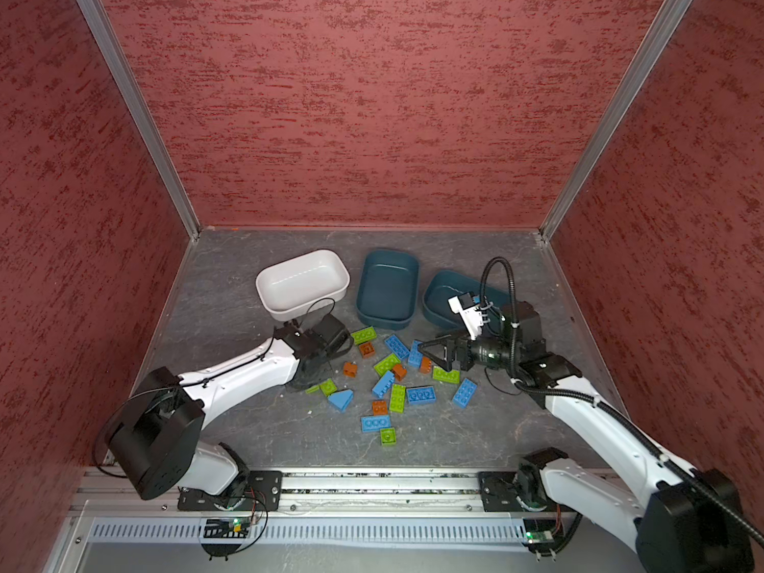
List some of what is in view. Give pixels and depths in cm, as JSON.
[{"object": "orange lego", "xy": [367, 349], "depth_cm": 95.7}, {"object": "blue lego", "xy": [369, 423], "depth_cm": 83.5}, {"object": "blue lego upside down", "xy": [402, 351], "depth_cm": 94.6}, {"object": "blue lego", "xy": [415, 395], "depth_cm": 87.1}, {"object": "blue studded lego", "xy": [414, 360], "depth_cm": 92.9}, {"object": "green lego", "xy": [397, 396], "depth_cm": 87.5}]
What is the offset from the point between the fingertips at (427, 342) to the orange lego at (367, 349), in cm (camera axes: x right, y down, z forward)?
-12.4, 5.4, 16.4
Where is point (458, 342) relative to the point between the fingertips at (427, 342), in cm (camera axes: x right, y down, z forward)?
4.1, -1.8, -8.8
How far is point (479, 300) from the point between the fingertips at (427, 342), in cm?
15.1
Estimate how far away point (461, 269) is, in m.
1.15
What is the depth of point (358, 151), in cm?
104.9
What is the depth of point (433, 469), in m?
0.79
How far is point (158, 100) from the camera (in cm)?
94.8
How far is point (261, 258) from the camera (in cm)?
116.9
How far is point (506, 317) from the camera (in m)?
0.65
